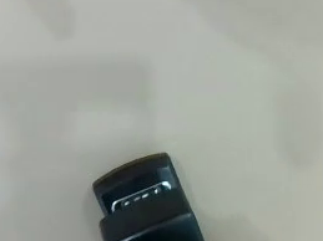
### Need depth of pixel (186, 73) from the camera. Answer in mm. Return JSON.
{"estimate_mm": 180}

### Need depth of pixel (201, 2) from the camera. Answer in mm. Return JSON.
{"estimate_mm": 180}

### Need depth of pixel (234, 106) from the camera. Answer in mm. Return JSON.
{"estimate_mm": 183}

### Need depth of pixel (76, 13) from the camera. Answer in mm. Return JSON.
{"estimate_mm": 175}

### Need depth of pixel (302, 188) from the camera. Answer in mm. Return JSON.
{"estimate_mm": 187}

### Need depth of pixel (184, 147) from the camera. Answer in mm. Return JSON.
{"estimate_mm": 181}

